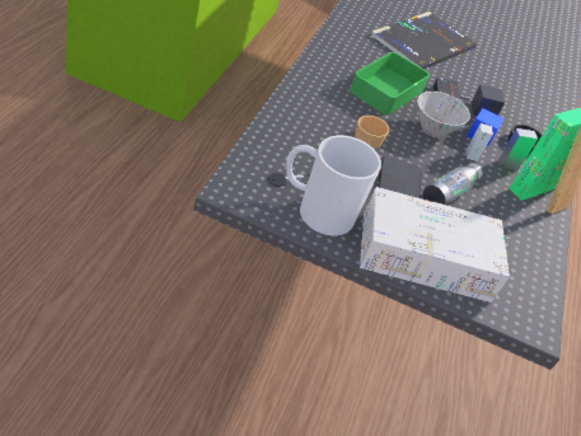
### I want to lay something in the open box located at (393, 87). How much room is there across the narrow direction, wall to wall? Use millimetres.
About 88 mm.

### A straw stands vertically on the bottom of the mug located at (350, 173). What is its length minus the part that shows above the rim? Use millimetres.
About 118 mm.

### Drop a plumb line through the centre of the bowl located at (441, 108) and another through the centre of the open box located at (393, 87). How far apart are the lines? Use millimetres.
About 129 mm.

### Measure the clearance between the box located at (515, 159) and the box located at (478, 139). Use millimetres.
About 39 mm.

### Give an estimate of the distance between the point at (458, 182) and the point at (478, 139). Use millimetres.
About 132 mm.

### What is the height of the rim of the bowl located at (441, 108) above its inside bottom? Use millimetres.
About 50 mm.

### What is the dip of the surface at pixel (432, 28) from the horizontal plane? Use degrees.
About 0 degrees.

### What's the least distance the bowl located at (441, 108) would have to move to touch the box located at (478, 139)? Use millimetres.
About 23 mm.

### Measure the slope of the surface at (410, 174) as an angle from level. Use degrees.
About 0 degrees.

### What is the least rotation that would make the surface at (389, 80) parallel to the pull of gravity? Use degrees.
About 90 degrees.

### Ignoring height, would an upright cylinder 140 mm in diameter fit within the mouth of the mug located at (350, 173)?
No.

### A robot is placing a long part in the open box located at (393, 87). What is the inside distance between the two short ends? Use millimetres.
About 136 mm.

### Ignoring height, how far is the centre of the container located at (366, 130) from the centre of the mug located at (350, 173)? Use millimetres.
About 224 mm.

